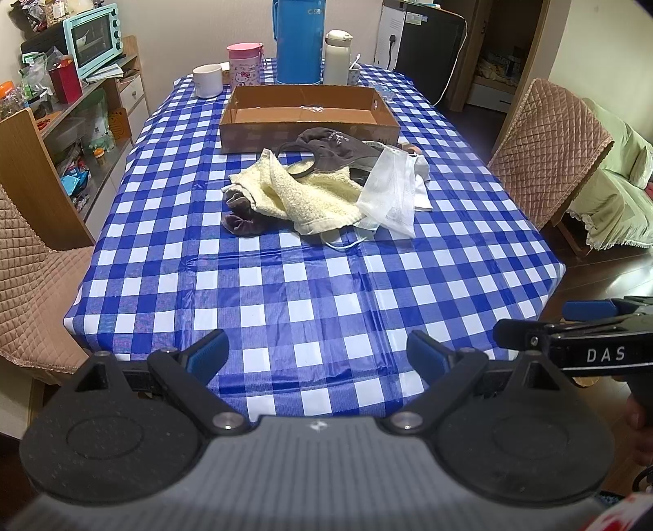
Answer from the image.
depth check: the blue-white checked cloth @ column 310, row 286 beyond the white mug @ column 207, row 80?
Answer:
No
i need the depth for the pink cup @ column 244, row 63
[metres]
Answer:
0.664 metres
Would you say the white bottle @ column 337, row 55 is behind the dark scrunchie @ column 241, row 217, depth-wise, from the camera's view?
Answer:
Yes
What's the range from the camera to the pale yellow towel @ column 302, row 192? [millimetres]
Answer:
398 millimetres
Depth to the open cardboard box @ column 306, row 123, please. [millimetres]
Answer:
500 millimetres
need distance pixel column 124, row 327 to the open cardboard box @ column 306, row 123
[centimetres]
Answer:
43.3 centimetres
